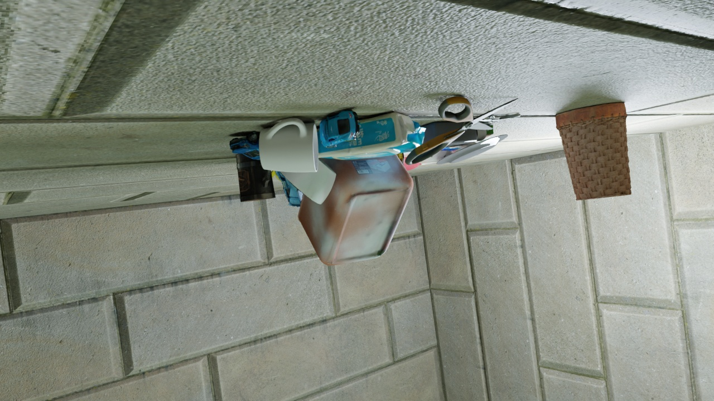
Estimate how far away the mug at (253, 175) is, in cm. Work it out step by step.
Edges: (241, 153), (241, 201)
Real span across the line of sight ≈ 10.8 cm
Span in pixels = 201 - 153 = 48 px
Focal length ≈ 510 px
Distance from the camera = focal length * real span / span in pixels = 510 * 10.8 / 48 = 114.8 cm
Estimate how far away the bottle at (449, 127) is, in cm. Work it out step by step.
Edges: (425, 131), (487, 135)
Real span across the line of sight ≈ 13.8 cm
Span in pixels = sqrt((487 - 425)^2 + (135 - 131)^2) = 62 px
Distance from the camera = focal length * real span / span in pixels = 510 * 13.8 / 62 = 113.5 cm
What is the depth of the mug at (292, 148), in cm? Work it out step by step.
Edges: (259, 145), (317, 145)
Real span across the line of sight ≈ 9.6 cm
Span in pixels = 317 - 259 = 58 px
Distance from the camera = focal length * real span / span in pixels = 510 * 9.6 / 58 = 84.4 cm
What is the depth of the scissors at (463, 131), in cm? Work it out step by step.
Edges: (404, 161), (516, 99)
Real span across the line of sight ≈ 22.4 cm
Span in pixels = sqrt((516 - 404)^2 + (161 - 99)^2) = 128 px
Distance from the camera = focal length * real span / span in pixels = 510 * 22.4 / 128 = 89.2 cm
